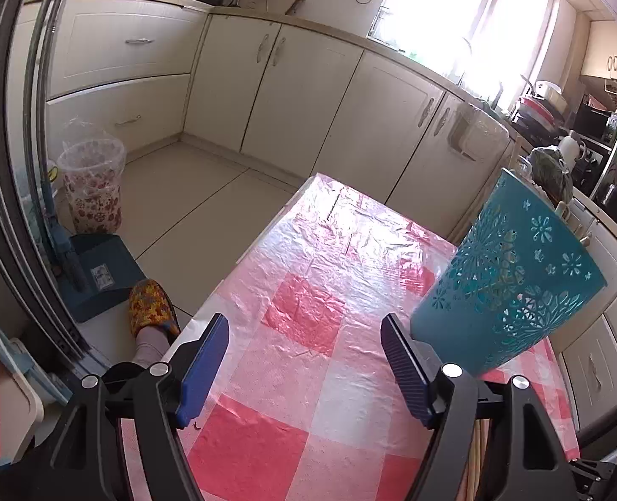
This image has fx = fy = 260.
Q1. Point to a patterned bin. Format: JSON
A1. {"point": [92, 187]}

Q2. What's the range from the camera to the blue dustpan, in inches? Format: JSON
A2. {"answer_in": 20.5}

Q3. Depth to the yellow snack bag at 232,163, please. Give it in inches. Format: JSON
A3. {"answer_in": null}

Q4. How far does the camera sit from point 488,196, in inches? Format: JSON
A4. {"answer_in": 36.1}

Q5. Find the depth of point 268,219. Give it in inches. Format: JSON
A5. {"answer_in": 39.2}

